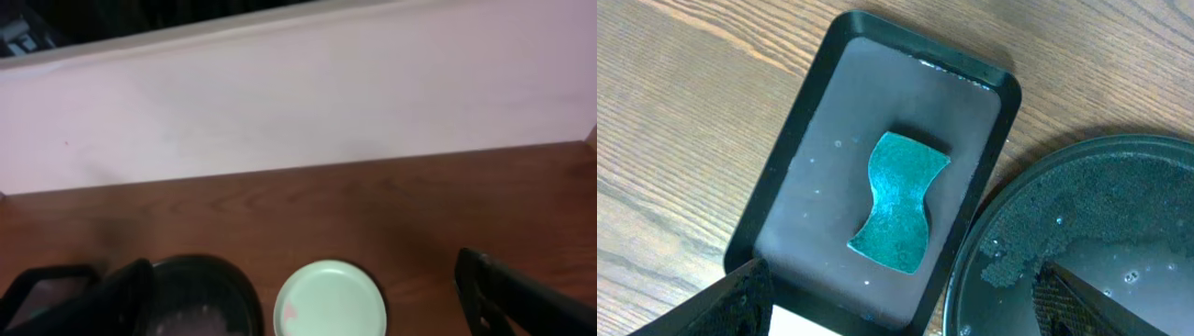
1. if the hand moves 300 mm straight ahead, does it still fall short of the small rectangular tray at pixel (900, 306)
No.
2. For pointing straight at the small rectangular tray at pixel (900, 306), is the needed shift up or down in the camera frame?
Down.
